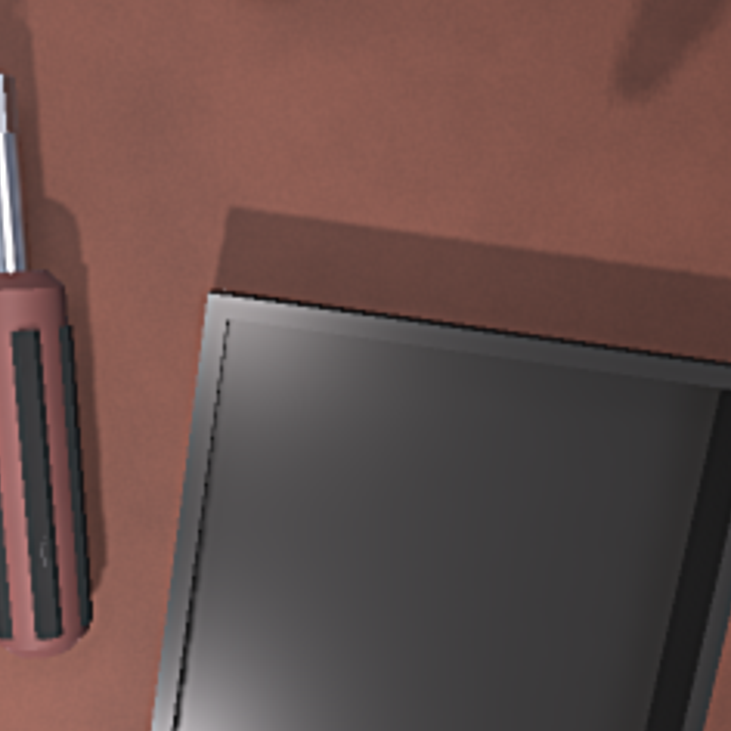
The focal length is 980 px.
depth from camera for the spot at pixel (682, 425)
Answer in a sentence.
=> The range from the camera to the spot at pixel (682, 425) is 19.5 centimetres.
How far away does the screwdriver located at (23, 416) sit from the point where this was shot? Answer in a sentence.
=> The distance between the lens and the screwdriver located at (23, 416) is 16.5 centimetres.
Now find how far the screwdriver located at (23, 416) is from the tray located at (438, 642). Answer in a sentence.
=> The tray located at (438, 642) and the screwdriver located at (23, 416) are 9.2 centimetres apart.
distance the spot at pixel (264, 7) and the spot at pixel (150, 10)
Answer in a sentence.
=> The actual distance between the spot at pixel (264, 7) and the spot at pixel (150, 10) is close to 2.1 centimetres.
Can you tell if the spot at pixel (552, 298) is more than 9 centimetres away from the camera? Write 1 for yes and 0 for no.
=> 1
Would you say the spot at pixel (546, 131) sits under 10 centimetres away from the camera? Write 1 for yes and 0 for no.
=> 0
